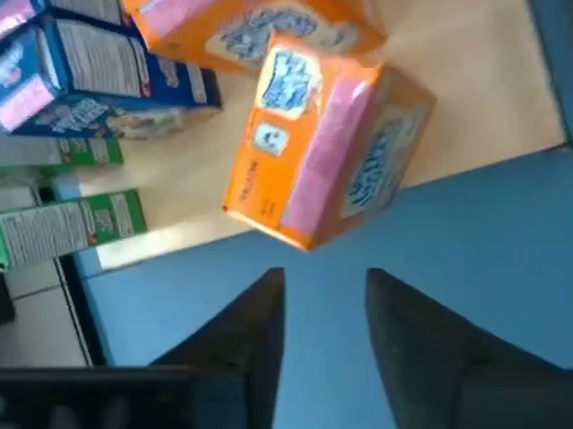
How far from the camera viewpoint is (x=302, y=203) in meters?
0.14

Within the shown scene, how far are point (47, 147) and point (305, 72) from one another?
0.25 meters

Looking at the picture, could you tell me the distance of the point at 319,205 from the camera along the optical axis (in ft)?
0.46

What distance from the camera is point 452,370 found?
0.06 meters

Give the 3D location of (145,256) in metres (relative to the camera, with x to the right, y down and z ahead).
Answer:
(-0.129, 0.038, 0.367)

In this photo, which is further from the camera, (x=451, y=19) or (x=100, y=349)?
(x=100, y=349)

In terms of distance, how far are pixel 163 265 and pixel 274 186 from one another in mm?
307

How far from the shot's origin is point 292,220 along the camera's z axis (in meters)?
0.14

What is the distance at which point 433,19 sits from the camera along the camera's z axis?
0.22 meters

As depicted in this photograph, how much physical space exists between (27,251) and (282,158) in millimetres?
221

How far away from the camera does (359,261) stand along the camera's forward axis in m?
0.31

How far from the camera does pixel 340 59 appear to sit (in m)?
0.13

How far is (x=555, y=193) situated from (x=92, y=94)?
0.899ft

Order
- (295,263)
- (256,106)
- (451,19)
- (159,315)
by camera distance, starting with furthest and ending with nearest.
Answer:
(159,315)
(295,263)
(451,19)
(256,106)

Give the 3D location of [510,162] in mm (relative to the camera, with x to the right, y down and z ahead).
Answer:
(141, -33, 250)

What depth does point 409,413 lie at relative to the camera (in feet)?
0.25

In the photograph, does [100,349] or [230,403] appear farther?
[100,349]

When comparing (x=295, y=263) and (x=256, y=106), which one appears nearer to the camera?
(x=256, y=106)

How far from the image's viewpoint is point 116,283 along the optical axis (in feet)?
1.52

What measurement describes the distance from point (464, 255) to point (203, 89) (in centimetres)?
21.6

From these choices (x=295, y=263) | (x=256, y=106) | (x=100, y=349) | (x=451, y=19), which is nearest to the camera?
(x=256, y=106)

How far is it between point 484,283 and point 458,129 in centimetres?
11.2

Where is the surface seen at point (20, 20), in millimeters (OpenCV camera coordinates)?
(-141, -103, 211)
